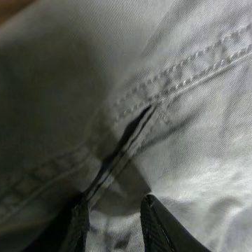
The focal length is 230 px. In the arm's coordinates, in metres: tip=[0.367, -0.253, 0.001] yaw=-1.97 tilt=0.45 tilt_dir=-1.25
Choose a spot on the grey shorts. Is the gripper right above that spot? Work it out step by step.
Grey shorts: at (218, 105)
Spot straight below the gripper: (107, 200)
Offset right in the picture ≈ 0.055 m
Offset up in the picture ≈ 0.042 m
Picture right, in the arm's axes = (cos(yaw), sin(yaw)) = (cos(-1.97), sin(-1.97)) = (-0.389, -0.921)
Picture up, in the arm's axes = (-sin(yaw), cos(yaw)) = (0.921, -0.389)
Move = offset right · picture right + offset up · picture up = 0.055 · (-0.389, -0.921) + 0.042 · (0.921, -0.389) = (0.017, -0.067) m
New position = tip + move = (0.367, -0.253) + (0.017, -0.067) = (0.384, -0.320) m
Length of the move = √(0.017² + (-0.067)²) = 0.069 m
Lined up (within 0.02 m)? 0.069 ≥ 0.02, so no
